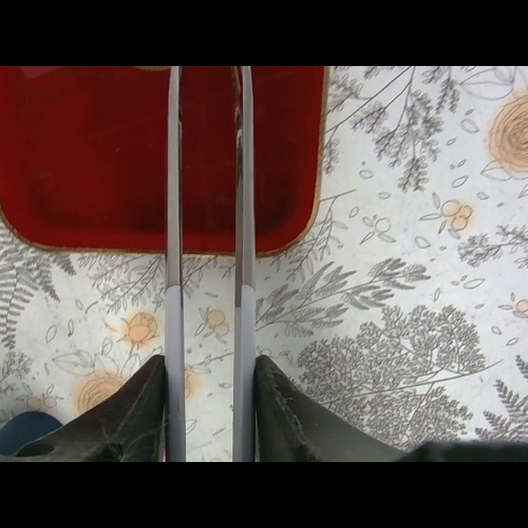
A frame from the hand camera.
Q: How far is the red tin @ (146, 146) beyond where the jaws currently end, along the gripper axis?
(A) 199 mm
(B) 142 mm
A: B
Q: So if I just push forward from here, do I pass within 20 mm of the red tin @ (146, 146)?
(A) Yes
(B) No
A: B
